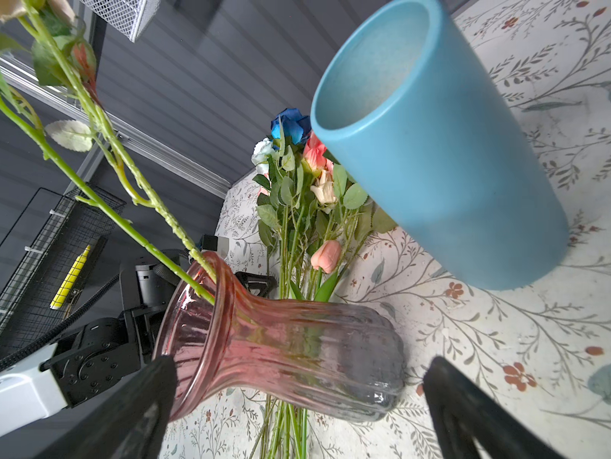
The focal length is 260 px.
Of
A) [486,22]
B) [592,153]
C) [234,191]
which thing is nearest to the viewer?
[592,153]

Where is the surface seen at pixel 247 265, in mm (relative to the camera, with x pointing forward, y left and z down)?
(602, 136, 78)

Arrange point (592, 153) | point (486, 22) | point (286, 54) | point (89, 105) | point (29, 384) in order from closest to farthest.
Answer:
point (89, 105)
point (592, 153)
point (29, 384)
point (486, 22)
point (286, 54)

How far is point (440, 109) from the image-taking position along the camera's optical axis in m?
0.104

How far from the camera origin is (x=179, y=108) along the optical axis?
682 millimetres

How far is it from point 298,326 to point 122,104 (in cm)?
81.7

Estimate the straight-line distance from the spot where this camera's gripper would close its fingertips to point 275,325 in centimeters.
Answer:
9.2

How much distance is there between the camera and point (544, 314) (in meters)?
0.205

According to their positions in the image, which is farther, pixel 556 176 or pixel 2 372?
pixel 2 372

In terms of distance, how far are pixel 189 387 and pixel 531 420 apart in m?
0.238

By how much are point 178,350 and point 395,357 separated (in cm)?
19.3

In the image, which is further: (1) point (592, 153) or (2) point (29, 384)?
(2) point (29, 384)

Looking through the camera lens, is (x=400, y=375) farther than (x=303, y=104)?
No

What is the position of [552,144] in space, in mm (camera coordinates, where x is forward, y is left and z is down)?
(242, -231, -75)

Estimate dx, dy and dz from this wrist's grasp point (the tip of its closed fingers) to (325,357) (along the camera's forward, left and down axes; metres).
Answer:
(0.112, -0.017, 0.046)

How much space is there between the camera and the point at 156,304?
31.0 cm

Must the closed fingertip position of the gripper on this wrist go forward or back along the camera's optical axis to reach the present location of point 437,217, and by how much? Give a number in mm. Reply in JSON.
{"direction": "forward", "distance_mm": 52}

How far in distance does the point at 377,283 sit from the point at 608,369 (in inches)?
7.46

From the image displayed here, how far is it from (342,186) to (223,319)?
0.820ft

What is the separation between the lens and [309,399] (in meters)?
0.209

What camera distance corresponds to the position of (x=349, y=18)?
0.437 meters

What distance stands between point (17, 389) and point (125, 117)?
28.51 inches

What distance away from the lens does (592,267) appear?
19.5 centimetres

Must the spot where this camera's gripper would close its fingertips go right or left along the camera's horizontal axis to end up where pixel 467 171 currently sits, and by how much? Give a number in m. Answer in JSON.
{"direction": "right", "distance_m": 0.079}

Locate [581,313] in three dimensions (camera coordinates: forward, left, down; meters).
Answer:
(0.191, -0.202, 0.057)

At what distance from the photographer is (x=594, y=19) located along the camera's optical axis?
253 mm

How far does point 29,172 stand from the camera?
25.16 inches
